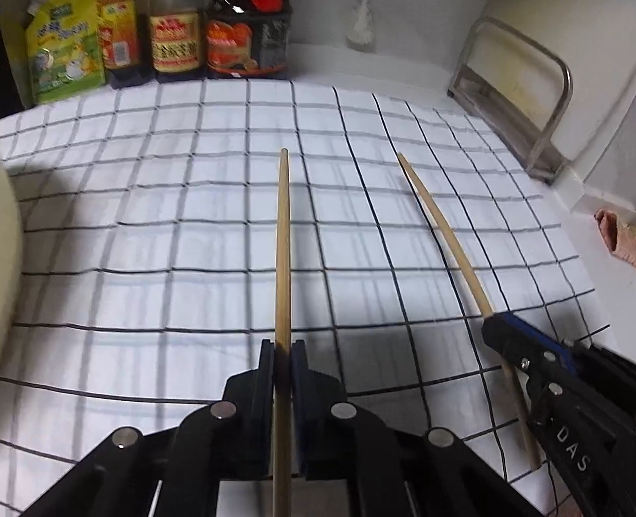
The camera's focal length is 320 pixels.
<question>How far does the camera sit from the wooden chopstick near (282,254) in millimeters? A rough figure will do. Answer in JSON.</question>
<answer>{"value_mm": 158}</answer>
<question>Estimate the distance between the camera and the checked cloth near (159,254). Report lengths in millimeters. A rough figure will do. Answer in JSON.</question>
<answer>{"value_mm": 180}</answer>
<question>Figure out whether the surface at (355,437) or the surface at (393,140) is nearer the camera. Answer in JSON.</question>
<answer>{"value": "surface at (355,437)"}</answer>
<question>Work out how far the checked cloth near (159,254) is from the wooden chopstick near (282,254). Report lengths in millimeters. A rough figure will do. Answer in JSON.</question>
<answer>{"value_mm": 84}</answer>
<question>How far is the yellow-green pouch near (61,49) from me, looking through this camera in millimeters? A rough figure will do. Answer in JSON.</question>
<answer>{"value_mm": 251}</answer>
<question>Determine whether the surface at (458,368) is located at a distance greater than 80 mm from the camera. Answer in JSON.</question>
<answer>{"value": true}</answer>
